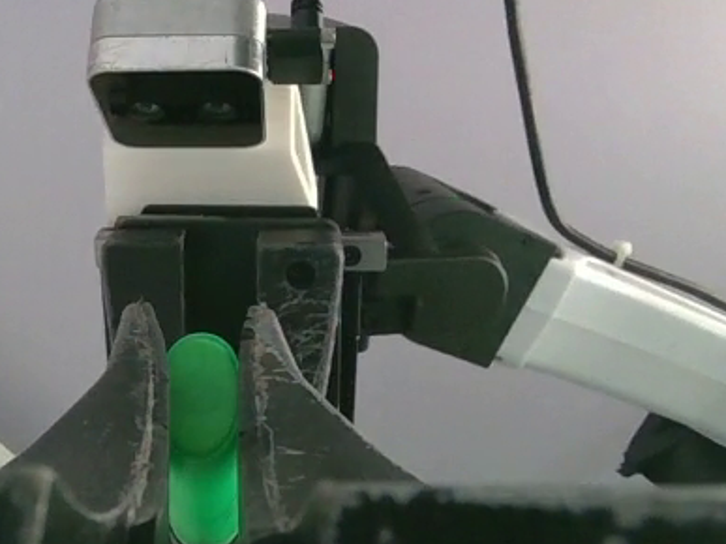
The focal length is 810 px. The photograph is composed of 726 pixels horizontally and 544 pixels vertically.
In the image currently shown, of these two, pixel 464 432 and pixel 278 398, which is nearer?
pixel 278 398

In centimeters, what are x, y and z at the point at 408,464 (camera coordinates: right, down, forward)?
(3.7, 17.3, 75.2)

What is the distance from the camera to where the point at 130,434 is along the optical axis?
87 millimetres

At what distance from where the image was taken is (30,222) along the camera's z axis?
0.675 metres

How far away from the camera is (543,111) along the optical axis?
2.364ft

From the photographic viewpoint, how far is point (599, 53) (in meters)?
0.720

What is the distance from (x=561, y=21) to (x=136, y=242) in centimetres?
59.0

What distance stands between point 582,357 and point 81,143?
19.00 inches

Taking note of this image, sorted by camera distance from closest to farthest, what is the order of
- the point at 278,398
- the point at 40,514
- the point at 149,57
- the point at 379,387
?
the point at 40,514, the point at 278,398, the point at 149,57, the point at 379,387

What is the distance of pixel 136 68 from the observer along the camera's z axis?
18.2 centimetres

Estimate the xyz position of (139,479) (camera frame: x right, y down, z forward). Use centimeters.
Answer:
(-2.1, 2.0, 7.5)

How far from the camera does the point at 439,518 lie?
0.034 metres

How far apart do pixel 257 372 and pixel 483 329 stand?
0.725ft

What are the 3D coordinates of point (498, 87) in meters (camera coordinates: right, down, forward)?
(0.111, -0.158, 0.708)

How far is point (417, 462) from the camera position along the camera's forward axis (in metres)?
0.753

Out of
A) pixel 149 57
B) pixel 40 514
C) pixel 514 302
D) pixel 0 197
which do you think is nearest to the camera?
pixel 40 514

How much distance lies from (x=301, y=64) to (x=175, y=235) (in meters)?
0.055

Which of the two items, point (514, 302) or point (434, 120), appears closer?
point (514, 302)

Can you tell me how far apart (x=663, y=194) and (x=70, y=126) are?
51.8cm

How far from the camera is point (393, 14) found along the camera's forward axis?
2.257 feet

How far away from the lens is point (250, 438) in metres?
0.089

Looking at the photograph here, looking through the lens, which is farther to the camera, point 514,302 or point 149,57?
point 514,302

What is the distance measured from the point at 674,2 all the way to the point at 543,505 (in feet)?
2.518
